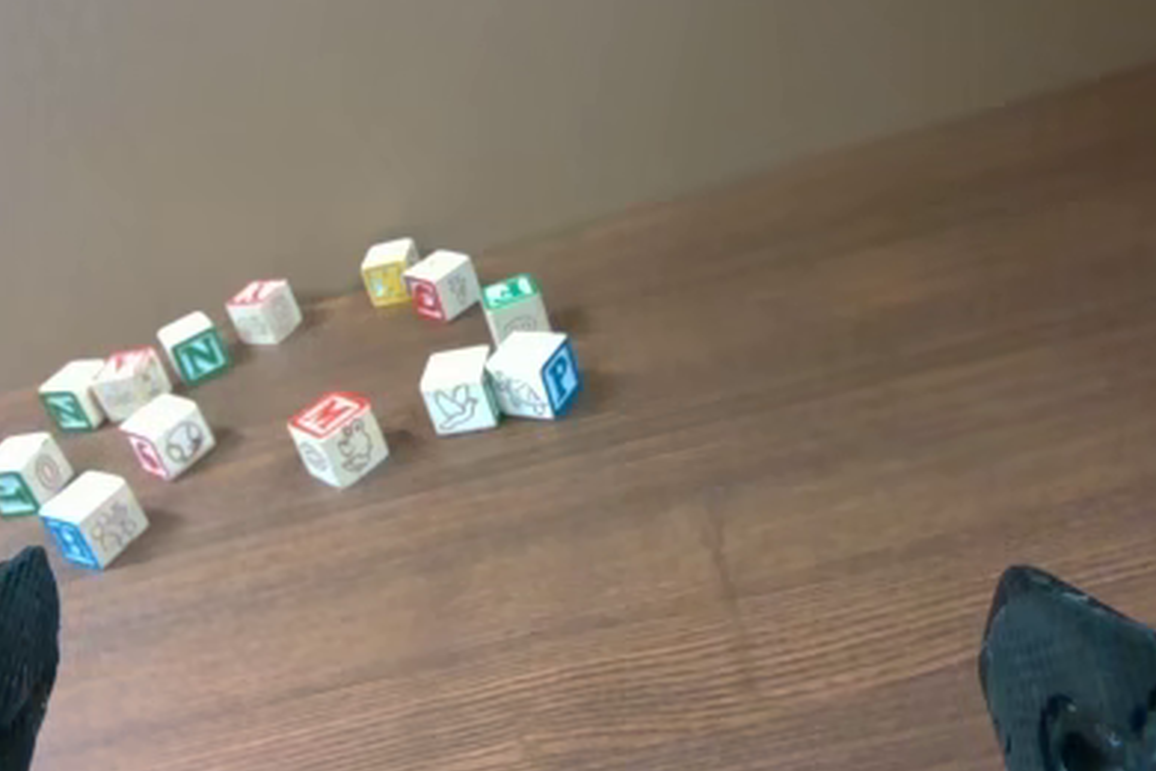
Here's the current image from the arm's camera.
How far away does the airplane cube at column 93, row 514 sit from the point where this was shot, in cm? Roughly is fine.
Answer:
43 centimetres
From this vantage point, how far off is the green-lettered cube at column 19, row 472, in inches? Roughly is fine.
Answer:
19 inches
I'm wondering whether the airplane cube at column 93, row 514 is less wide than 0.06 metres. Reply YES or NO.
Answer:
YES
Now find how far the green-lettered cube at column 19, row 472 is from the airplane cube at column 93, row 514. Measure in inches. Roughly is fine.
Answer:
3 inches
